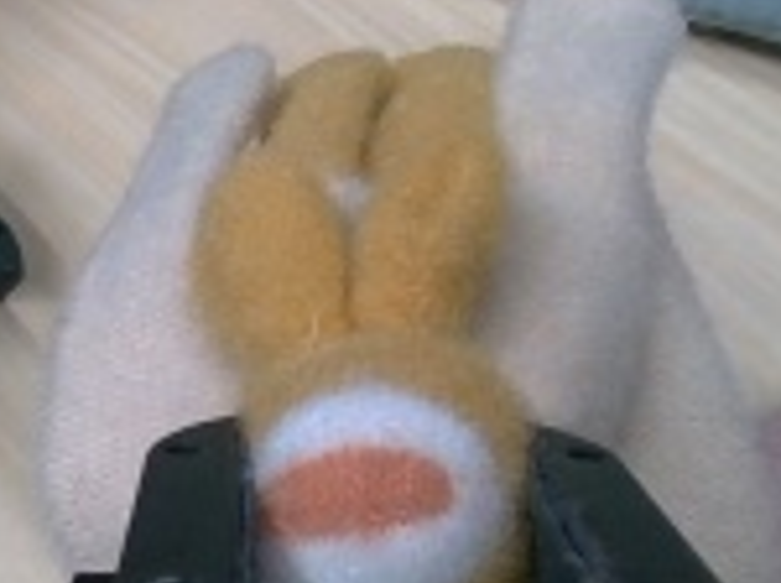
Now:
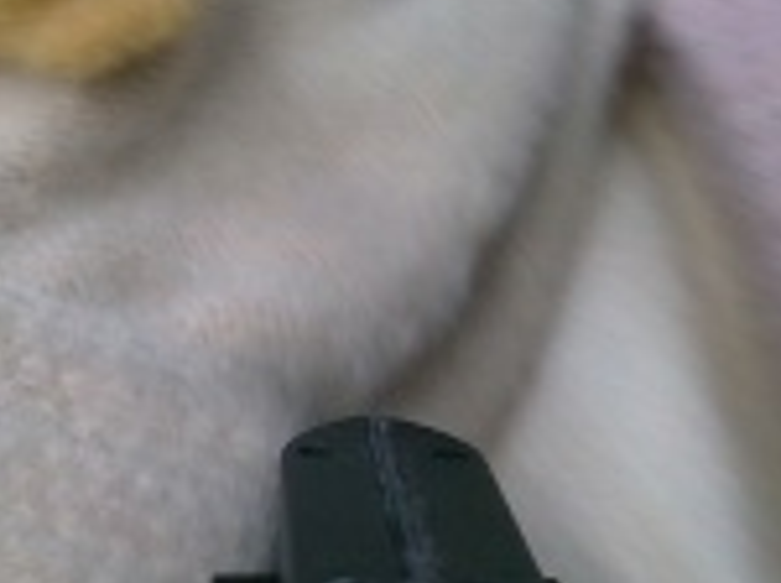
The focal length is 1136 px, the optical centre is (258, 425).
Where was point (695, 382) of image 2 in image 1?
out of view
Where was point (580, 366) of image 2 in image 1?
out of view
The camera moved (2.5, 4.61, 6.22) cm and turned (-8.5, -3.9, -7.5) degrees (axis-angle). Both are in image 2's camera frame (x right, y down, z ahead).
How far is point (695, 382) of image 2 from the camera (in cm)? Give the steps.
Same point in image 1: out of view, so can't triangulate
Estimated depth ≈ 12.5 cm
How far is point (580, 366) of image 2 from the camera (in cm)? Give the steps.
Same point in image 1: out of view, so can't triangulate
Estimated depth ≈ 12.8 cm
